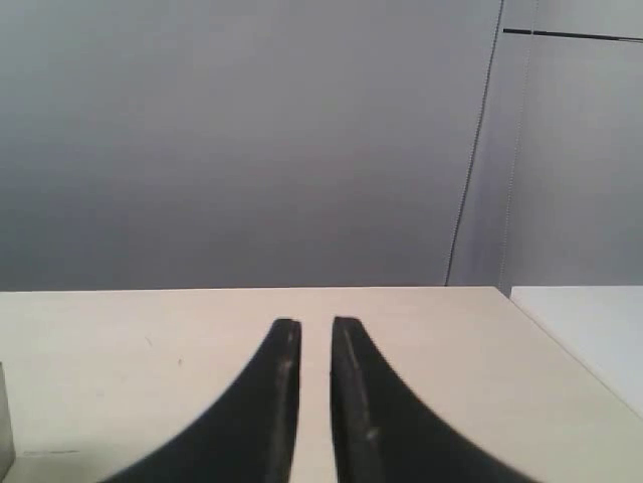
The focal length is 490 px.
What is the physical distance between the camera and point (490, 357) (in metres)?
0.555

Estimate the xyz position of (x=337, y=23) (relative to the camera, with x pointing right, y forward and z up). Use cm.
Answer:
(2.8, 83.8, 33.3)

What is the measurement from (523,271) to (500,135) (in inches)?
11.59

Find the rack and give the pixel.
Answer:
[5, 428]

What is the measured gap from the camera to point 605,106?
0.929 metres

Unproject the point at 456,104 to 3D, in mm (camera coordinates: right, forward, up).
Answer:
(248, 903, 213)

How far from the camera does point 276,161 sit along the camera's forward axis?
35.63 inches

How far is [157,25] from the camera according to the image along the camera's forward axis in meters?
0.811

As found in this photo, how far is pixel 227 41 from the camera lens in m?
0.830

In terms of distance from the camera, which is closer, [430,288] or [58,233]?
[430,288]

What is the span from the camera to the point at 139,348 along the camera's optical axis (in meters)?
0.545

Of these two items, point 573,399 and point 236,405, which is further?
point 573,399

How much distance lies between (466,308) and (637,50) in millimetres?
614

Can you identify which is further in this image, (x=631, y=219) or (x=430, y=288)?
(x=631, y=219)

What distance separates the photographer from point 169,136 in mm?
869

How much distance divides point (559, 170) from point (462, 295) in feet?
1.392

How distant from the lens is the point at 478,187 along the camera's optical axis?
960mm

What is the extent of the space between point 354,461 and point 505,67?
0.927m
